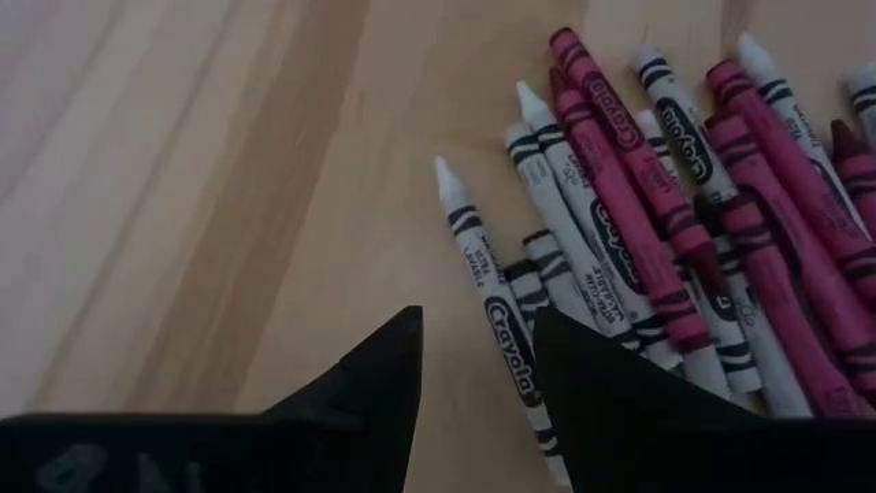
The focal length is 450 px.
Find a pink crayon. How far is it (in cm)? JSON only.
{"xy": [850, 247], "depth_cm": 11.5}
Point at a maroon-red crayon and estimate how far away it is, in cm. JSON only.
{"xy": [674, 211], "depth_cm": 11.7}
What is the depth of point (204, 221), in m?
0.13
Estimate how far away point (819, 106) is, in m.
0.14
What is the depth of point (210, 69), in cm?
14.2
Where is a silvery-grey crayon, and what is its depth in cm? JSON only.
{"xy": [467, 226], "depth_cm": 12.3}
